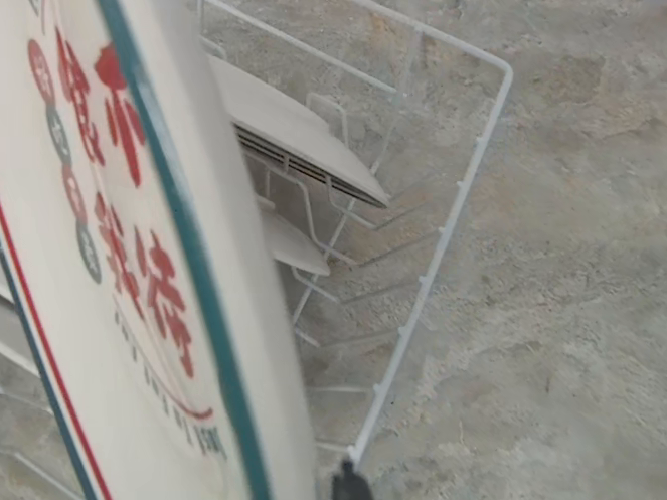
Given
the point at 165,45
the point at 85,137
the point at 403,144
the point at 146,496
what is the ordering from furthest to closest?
the point at 403,144
the point at 146,496
the point at 85,137
the point at 165,45

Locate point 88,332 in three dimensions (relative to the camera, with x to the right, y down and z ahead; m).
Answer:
(-0.070, 0.020, 0.197)

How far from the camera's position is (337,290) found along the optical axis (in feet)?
1.426

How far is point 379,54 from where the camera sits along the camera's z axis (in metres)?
0.493

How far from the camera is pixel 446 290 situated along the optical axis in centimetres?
43.9

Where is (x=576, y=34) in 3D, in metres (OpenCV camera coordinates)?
(0.187, -0.158, 0.511)

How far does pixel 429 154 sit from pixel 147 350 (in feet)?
1.106

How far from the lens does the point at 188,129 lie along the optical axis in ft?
0.203

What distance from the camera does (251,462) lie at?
0.069m

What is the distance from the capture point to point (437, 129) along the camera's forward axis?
18.76 inches

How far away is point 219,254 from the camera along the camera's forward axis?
6.4 centimetres

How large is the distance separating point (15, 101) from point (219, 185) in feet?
0.482

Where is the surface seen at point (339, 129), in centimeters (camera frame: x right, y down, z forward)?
(0.3, -8.2, 47.1)

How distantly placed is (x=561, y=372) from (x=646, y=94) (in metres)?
0.210

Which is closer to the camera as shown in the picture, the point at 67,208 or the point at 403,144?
the point at 67,208

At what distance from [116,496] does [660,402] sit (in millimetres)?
344

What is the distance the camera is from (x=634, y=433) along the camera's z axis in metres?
0.421

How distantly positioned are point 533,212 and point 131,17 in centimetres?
42.8

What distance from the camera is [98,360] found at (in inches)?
7.66

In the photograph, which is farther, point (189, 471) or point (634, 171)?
point (634, 171)

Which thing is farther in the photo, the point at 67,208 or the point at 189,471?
the point at 67,208

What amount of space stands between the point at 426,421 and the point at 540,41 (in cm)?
27.7

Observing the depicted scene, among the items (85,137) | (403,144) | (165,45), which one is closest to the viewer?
(165,45)
